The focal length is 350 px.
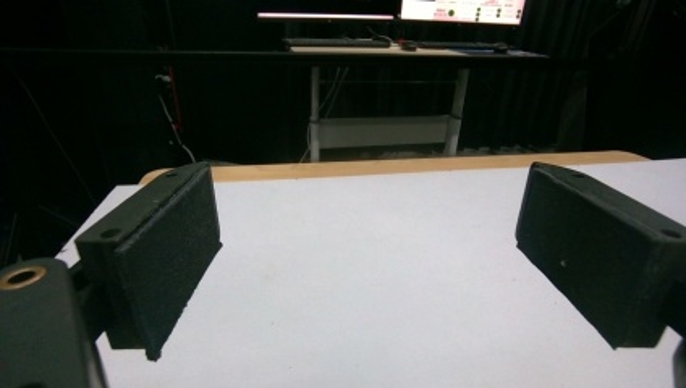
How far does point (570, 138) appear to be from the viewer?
2.448m

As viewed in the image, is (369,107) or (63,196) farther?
(369,107)

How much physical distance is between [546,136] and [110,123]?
275.3cm

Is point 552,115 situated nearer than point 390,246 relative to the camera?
No

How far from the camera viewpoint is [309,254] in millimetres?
299

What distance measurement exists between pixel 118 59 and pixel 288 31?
2.934ft

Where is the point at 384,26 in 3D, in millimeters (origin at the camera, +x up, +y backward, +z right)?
(851, -1773, 207)

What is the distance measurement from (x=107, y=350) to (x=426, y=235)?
25.6cm

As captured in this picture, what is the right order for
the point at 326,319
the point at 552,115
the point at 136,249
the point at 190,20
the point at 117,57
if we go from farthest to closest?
the point at 552,115 > the point at 190,20 > the point at 117,57 > the point at 326,319 > the point at 136,249

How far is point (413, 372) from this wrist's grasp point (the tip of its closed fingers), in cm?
13.5

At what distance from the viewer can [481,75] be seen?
237.6cm

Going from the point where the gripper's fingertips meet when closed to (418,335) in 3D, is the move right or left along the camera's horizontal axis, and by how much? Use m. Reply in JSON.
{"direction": "right", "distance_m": 0.038}

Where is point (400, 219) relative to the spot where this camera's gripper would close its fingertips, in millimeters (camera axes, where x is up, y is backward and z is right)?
(-23, -247, 48)

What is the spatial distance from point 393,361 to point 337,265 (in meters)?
0.097

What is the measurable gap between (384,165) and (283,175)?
147 millimetres

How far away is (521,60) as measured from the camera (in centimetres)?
121.5

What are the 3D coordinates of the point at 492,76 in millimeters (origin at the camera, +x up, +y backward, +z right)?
(805, -2390, 1020)

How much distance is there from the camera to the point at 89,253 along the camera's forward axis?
0.062 metres

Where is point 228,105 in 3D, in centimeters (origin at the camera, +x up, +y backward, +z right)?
(52.4, -207.2, -67.6)

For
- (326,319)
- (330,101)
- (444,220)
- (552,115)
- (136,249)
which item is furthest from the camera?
(552,115)

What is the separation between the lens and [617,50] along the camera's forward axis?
1239 millimetres

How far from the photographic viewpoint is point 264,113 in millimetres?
2124

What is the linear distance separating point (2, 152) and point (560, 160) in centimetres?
146.1

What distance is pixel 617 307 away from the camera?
0.242ft

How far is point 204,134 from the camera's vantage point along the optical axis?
2.121 metres

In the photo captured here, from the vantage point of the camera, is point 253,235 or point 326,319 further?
point 253,235

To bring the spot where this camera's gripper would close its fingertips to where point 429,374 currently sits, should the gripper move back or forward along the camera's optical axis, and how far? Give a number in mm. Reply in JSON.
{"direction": "forward", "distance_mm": 87}
